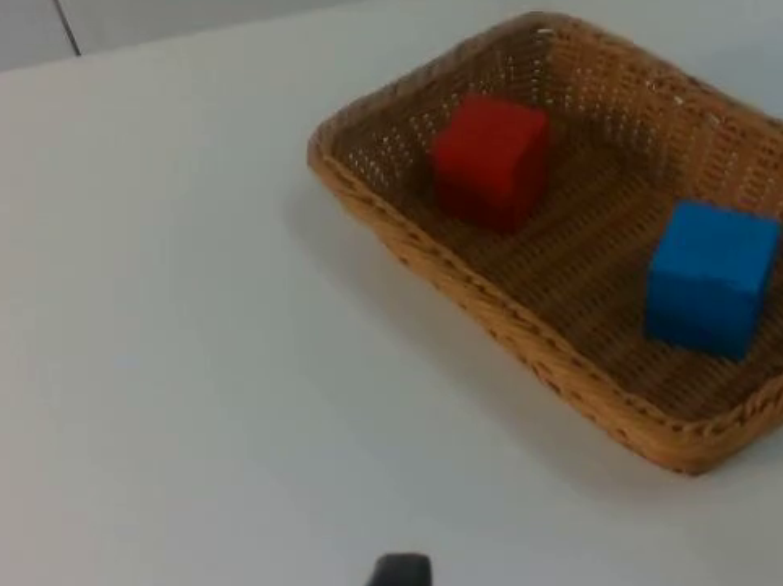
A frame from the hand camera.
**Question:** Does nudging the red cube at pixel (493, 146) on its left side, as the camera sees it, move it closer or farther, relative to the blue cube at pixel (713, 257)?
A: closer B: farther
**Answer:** A

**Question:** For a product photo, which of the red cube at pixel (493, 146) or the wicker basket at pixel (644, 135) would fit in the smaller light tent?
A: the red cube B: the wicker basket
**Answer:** A

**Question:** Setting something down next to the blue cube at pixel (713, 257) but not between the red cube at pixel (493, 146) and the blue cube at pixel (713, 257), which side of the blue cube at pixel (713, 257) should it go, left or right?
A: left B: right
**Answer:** B

